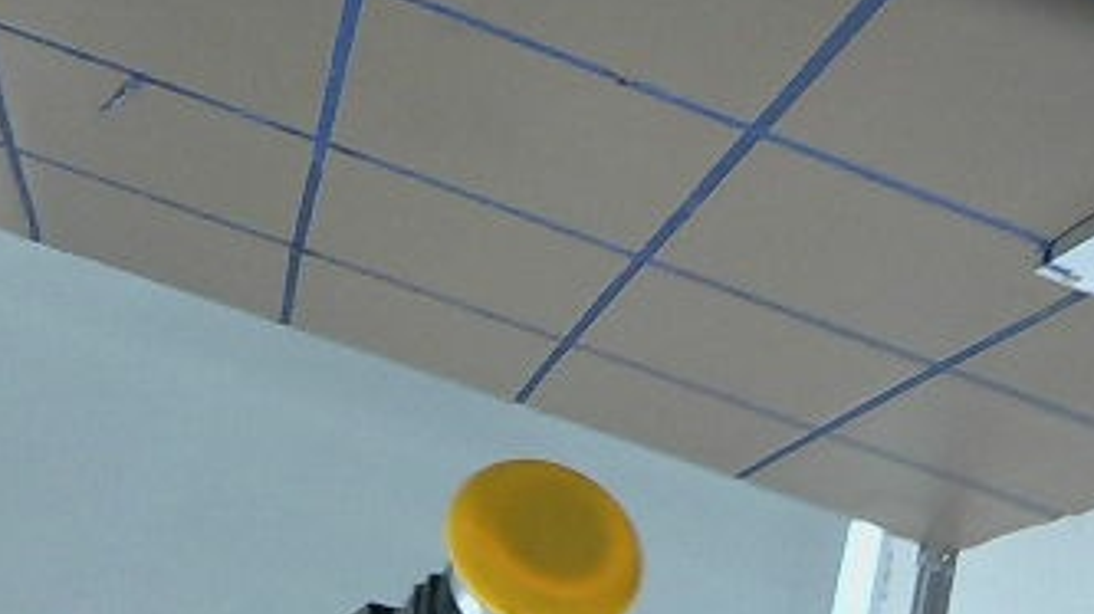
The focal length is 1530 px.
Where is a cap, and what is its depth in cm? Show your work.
Location: (543, 543)
Edge pixels: (448, 551), (642, 551)
Apparent size = 642 - 448 = 194 px
Actual size ≈ 4.3 cm
Depth = focal length · actual size / apparent size = 1530 · 4.3 / 194 = 33.9 cm
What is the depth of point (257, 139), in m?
1.076
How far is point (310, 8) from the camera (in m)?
0.885
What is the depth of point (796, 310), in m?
1.104
